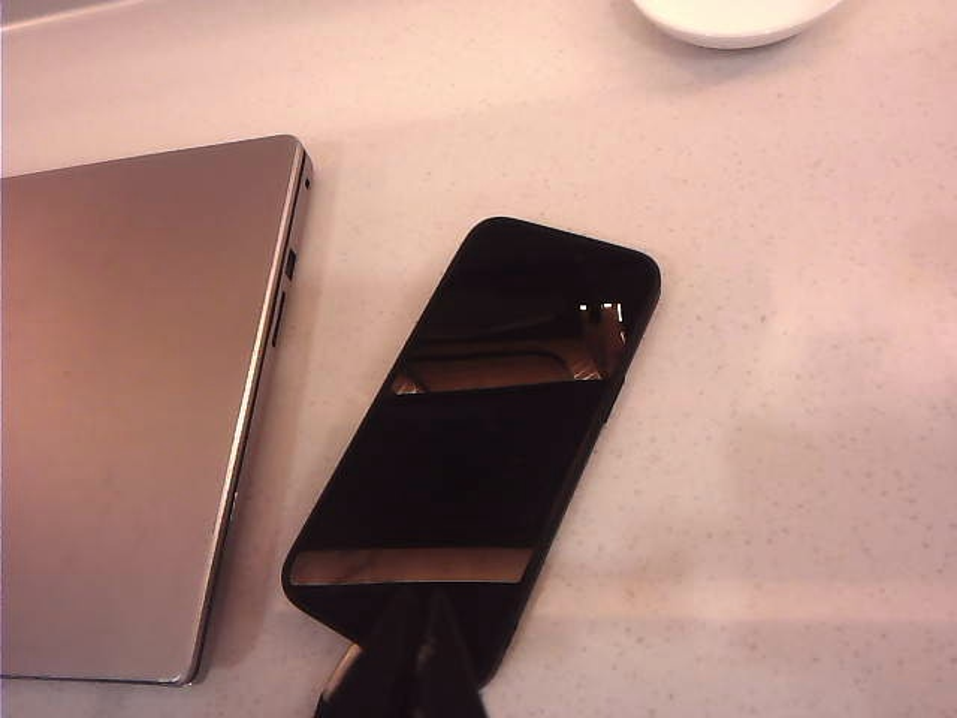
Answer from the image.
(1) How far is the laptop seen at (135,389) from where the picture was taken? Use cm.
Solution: The distance between the lens and the laptop seen at (135,389) is 26.7 cm.
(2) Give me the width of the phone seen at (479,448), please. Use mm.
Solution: The real-world width of the phone seen at (479,448) is close to 80 mm.
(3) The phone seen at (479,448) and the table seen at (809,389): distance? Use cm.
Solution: The segment joining the phone seen at (479,448) and the table seen at (809,389) has a length of 11.3 cm.
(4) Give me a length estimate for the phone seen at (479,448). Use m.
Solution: Judging from the image, the phone seen at (479,448) is about 0.144 m long.
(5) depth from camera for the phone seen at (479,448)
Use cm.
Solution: The camera sees the phone seen at (479,448) at a depth of 23.5 cm.
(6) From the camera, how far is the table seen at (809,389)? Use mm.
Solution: Relative to the camera, the table seen at (809,389) sits at a depth of 229 mm.
